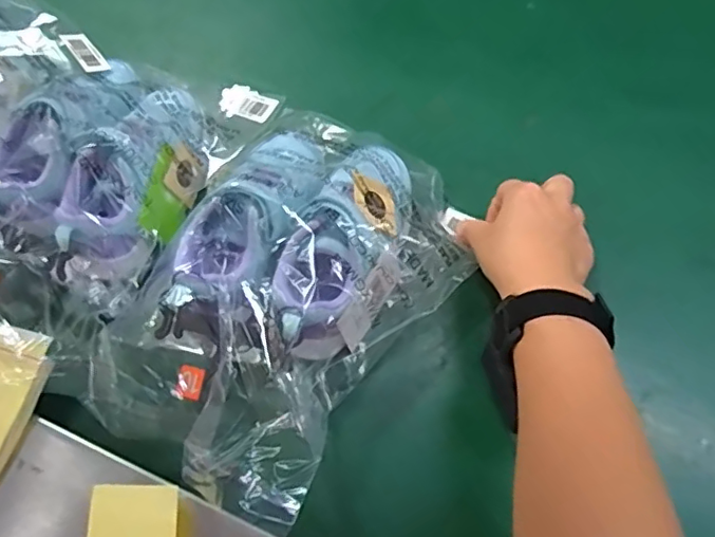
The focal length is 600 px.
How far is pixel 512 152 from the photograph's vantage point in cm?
56.7

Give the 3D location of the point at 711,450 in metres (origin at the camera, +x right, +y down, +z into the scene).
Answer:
(0.247, 0.128, 0.443)

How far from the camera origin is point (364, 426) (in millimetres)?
438

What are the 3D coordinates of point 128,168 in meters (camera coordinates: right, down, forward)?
(-0.179, -0.078, 0.459)

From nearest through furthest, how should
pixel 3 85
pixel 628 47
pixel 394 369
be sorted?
pixel 394 369 < pixel 3 85 < pixel 628 47

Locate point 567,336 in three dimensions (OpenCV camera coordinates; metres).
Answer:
(0.118, 0.039, 0.351)

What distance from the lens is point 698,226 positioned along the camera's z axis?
20.77 inches

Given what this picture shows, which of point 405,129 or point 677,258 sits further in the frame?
point 405,129

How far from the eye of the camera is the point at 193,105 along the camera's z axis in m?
0.521

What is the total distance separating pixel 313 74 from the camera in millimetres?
609

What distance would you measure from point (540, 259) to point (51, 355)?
0.345m

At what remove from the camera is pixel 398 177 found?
49.3 cm

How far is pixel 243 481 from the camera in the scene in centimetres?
33.2

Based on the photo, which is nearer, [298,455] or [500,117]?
[298,455]

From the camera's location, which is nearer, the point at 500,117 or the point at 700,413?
the point at 700,413

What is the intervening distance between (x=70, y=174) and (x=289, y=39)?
27.8 centimetres

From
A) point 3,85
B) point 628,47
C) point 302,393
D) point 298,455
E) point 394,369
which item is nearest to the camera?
point 298,455

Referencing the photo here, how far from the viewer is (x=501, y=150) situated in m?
0.568

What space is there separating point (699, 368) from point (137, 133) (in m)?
0.477

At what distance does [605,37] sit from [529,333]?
39.6 cm

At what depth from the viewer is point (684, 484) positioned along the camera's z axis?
0.427m

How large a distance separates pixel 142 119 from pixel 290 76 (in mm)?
176

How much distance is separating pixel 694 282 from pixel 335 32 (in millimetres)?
411
